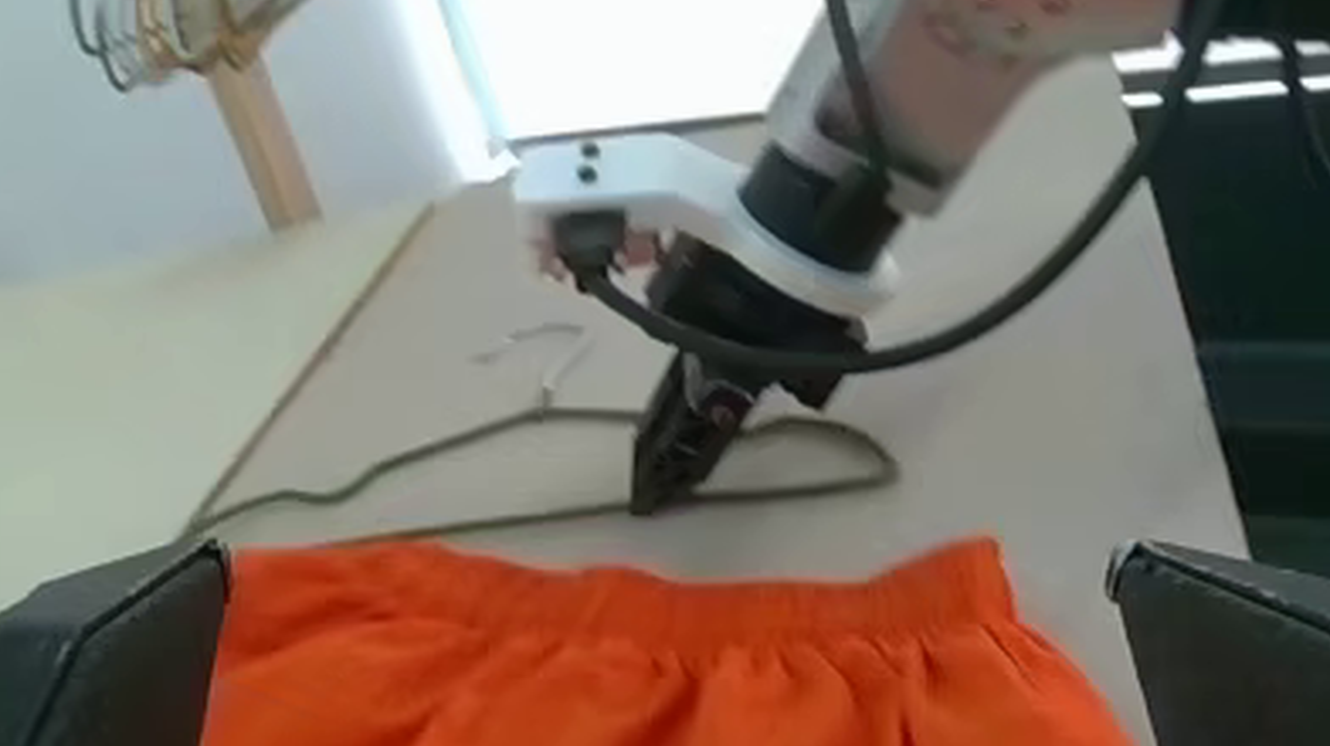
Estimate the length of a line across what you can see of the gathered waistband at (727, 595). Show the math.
Actual size ~ 19.9 cm
Edge pixels: (371, 597), (1009, 594)
Size in pixels = sqrt((1009 - 371)**2 + (597 - 594)**2) = 638 px
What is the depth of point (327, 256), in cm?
83.2
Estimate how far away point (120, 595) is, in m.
0.09
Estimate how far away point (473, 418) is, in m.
0.58
